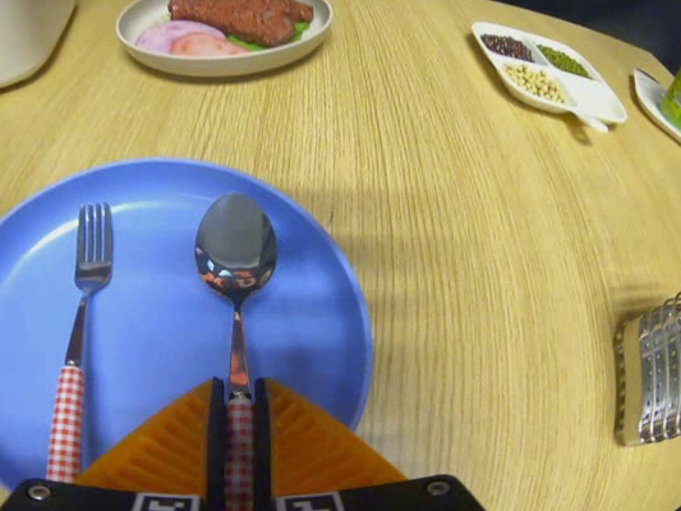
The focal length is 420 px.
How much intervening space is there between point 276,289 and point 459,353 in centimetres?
10.2

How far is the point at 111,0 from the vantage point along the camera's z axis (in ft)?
1.24

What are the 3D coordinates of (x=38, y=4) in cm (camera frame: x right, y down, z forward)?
(-26.0, -26.3, 23.9)

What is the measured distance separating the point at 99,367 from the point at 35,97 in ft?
0.91

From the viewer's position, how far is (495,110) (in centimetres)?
32.0

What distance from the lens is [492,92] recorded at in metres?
0.33

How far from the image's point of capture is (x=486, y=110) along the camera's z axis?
0.32 m

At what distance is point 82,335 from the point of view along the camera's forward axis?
0.528 feet

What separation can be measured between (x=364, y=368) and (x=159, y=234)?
0.430ft

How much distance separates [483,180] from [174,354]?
0.23m

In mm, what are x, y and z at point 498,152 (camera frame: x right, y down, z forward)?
(122, -83, 291)

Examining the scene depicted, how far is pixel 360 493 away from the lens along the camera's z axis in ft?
0.25

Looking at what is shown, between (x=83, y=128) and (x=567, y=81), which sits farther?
(x=567, y=81)

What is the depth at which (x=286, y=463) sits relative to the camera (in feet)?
0.30

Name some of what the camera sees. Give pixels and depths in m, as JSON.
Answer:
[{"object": "spoon", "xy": [237, 251], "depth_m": 0.184}, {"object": "round wooden counter", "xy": [435, 251], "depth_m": 0.238}, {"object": "blue plate", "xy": [153, 340], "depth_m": 0.179}, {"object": "white divided tray", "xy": [553, 74], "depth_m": 0.344}, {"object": "fork", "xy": [86, 289], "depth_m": 0.179}, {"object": "pale dish", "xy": [226, 28], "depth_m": 0.315}]

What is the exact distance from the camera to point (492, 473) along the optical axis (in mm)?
175

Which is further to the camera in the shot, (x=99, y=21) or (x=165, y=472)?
(x=99, y=21)

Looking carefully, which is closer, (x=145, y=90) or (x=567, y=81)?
(x=145, y=90)
